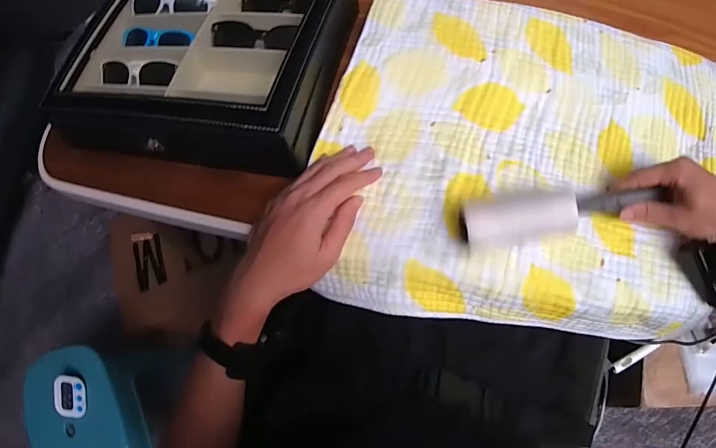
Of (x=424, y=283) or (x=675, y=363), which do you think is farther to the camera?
(x=675, y=363)

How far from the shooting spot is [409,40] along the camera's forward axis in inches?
18.38

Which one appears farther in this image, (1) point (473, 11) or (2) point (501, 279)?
(1) point (473, 11)

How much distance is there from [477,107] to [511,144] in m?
0.053

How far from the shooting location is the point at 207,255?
0.977 metres

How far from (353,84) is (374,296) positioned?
21.9 cm

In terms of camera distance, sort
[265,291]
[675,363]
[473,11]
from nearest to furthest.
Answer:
1. [265,291]
2. [473,11]
3. [675,363]

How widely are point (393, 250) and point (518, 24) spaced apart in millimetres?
300

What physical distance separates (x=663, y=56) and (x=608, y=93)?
10.9cm

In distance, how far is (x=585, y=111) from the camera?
433 millimetres

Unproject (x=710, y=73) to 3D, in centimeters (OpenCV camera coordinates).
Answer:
(43.2, -19.1, 41.2)

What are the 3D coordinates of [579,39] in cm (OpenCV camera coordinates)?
(25.2, -21.7, 44.8)

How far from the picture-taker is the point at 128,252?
100.1 centimetres

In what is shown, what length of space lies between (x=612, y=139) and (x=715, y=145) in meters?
0.141

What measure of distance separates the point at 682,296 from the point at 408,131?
0.328 metres

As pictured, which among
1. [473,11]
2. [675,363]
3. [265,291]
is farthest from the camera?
[675,363]

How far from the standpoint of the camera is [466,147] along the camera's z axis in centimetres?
43.6

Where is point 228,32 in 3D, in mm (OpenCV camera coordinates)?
(-161, -221, 484)

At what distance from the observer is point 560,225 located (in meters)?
0.362

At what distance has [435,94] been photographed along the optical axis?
1.489 ft

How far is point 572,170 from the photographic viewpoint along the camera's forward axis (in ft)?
1.370

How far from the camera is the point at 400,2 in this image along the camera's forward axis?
0.481m

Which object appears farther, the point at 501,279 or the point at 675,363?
the point at 675,363
